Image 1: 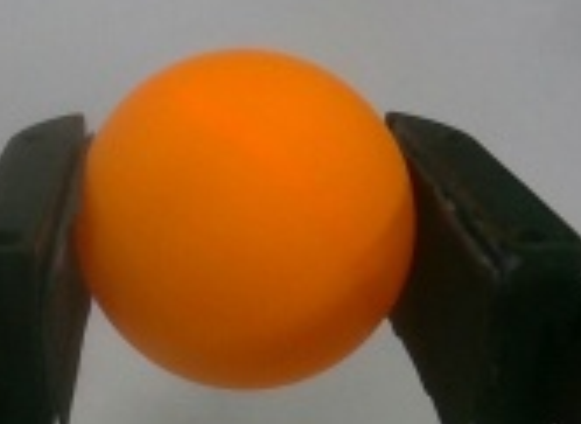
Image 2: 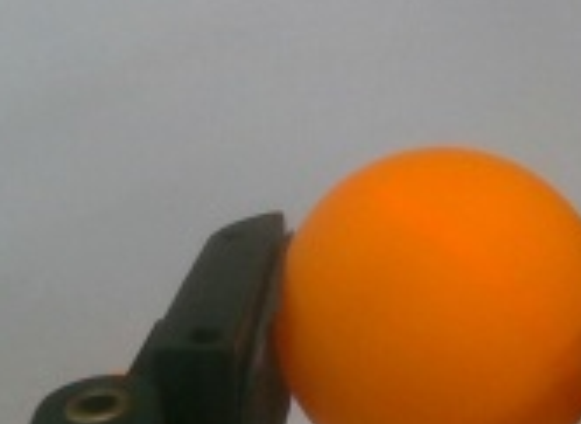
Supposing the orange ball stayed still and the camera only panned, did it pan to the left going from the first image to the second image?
yes

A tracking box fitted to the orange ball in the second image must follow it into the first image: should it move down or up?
up

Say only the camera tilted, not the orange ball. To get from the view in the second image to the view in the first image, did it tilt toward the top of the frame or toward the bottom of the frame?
toward the bottom of the frame

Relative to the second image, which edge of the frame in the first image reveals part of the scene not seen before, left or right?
right

